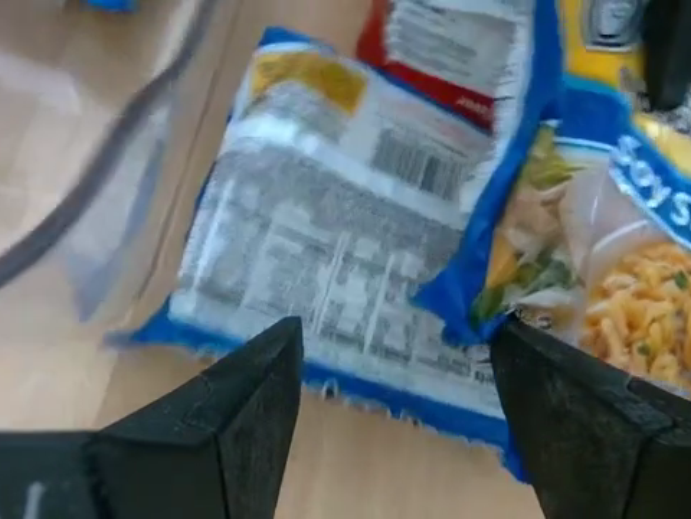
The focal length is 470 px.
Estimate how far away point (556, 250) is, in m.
0.109
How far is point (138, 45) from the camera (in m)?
0.162
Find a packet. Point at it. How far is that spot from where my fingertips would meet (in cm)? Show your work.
Where the fingertips would meet: at (402, 346), depth ~ 11.0 cm
Packet: at (328, 222), depth ~ 13.4 cm
Ahead = object depth - fingertip depth = 13.4 - 11.0 = 2.4 cm
Right of the fingertips ~ -1.9 cm
Down from the fingertips ~ -3.1 cm
Straight-line distance = sqrt(ahead**2 + right**2 + down**2) = sqrt(2.4**2 + (-1.9)**2 + (-3.1)**2) = 4.4 cm
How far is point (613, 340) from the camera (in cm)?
11.6
